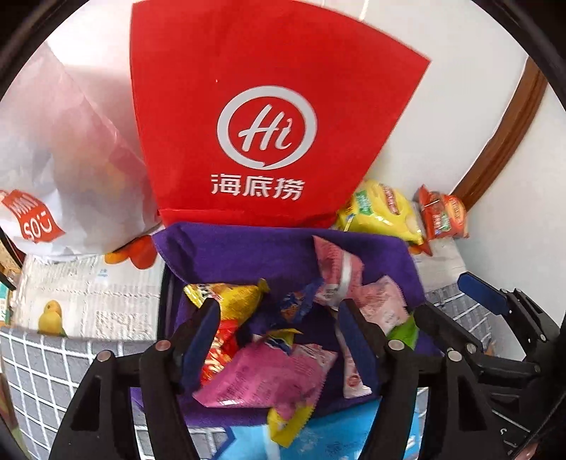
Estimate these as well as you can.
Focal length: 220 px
<question>If you measured straight from point (x=442, y=141) to point (x=323, y=385) with a ruler, what would you get in cm?</question>
<answer>48.9 cm</answer>
<question>If you measured straight from point (x=371, y=247) to point (x=304, y=108) with a ruler, what would you get in cm?</question>
<answer>21.8 cm</answer>
<question>If you measured straight from point (x=338, y=337) to point (x=254, y=343) with a ruler, what would you get in cm?</question>
<answer>12.5 cm</answer>
<question>camera to point (x=304, y=108) distance pls
(in cm)</question>
<answer>14.7 cm</answer>
<question>When you look at this picture and think about how far things are from the camera, which would you say is nearer, point (x=338, y=337) or point (x=323, y=385)?</question>
<answer>point (x=323, y=385)</answer>
